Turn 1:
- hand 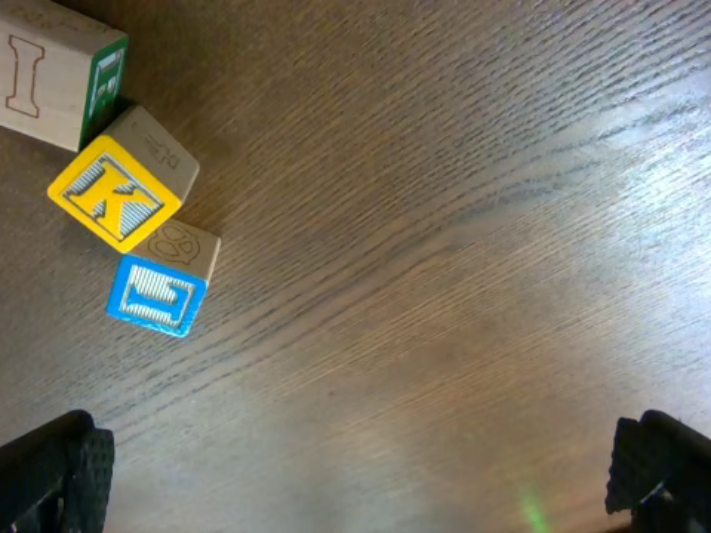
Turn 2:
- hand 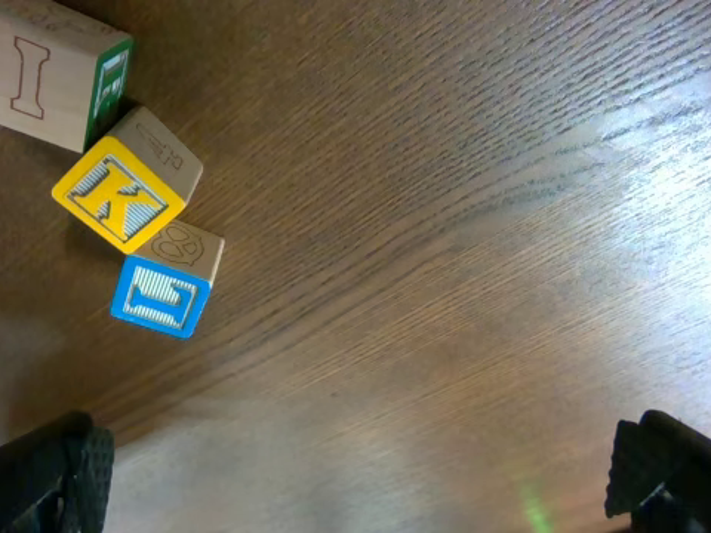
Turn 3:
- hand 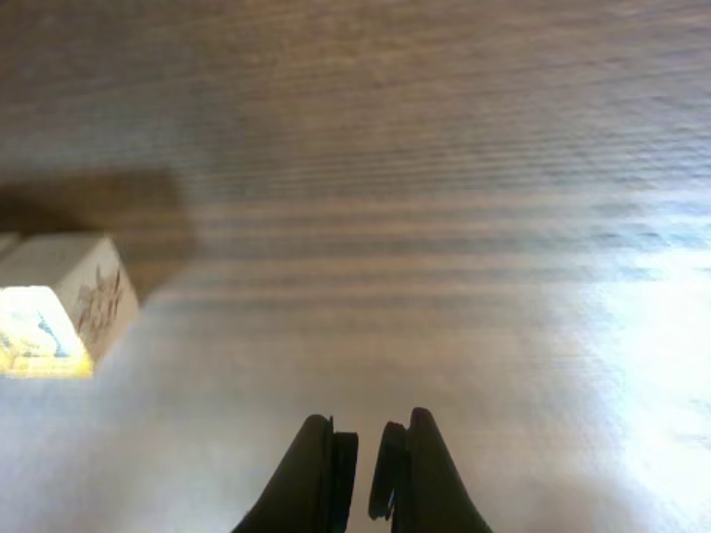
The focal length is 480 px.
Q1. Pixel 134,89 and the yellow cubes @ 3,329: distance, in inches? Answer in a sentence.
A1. It's about 2.9 inches.

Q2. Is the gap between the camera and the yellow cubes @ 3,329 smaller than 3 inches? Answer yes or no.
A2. No

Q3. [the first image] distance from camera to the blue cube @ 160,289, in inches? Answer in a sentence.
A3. It's about 6.5 inches away.

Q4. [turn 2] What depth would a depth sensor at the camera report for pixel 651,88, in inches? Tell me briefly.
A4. Close to 6.7 inches.

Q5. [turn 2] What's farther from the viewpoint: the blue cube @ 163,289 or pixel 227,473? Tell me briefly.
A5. Pixel 227,473, I'd say.

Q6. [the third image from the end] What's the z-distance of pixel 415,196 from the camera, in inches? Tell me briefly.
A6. 7.4 inches or so.

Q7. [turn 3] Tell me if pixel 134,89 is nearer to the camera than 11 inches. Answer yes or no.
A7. Yes

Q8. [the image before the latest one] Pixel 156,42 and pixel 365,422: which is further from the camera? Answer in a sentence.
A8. I think pixel 365,422.

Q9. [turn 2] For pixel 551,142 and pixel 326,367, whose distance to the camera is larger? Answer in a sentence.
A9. I'd go with pixel 326,367.

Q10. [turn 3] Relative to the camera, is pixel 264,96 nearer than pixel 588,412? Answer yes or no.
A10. Yes

